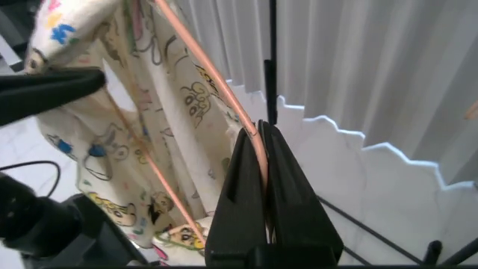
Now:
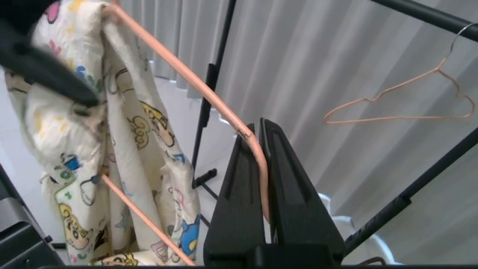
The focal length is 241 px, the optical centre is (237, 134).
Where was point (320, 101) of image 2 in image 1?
[399, 56]
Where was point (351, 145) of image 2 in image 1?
[456, 96]
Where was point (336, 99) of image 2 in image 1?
[422, 47]
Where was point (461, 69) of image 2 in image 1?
out of view
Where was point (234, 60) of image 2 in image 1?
[284, 40]
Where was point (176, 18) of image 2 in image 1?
[214, 18]
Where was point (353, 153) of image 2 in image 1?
[462, 105]
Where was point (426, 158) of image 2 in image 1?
out of view
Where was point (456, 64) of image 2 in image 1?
out of view
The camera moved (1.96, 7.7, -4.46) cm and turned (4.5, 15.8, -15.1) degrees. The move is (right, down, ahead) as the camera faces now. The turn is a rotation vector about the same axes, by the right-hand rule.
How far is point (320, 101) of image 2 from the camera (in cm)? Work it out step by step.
Same point in image 1: (399, 56)
Lens distortion: small
With the camera's turn undone = (399, 56) rotated by (-4.5, -15.8, 15.1) degrees = (324, 115)
Parallax in y = 115 - 101 = 14 px
Pixels from centre = 115 - 134 = -19 px
Depth = (focal length × move down - pixels from centre × move ahead) / parallax = (241 × 7.7 - (-19) × (-4.46)) / 14 = (1855.7 - 84.74) / 14 = 1770.96 / 14 = 126.5 cm
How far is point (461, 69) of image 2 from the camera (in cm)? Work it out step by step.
Same point in image 1: out of view, so can't triangulate
Depth by eye ≈ 86.2 cm
